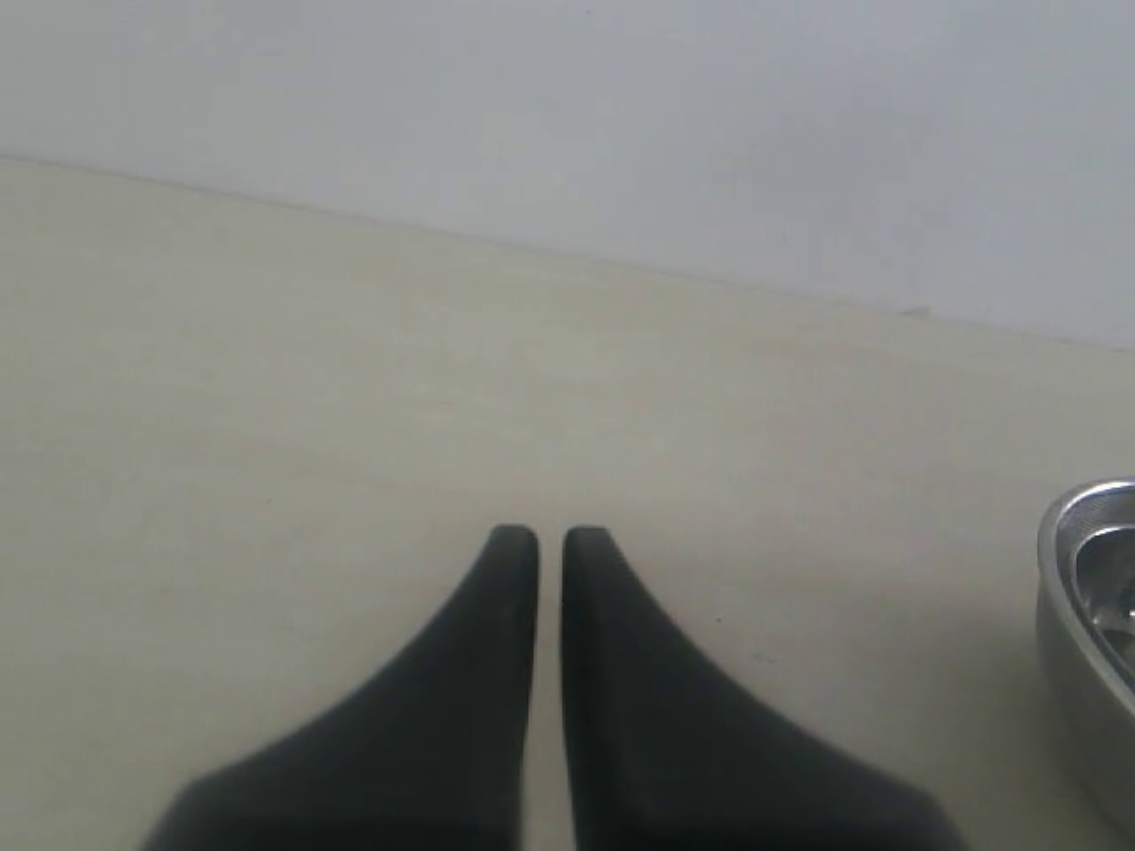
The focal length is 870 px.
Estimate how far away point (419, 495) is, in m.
0.399
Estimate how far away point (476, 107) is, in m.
0.603
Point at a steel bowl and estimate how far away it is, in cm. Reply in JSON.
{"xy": [1086, 545], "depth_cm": 36.3}
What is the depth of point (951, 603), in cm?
40.8
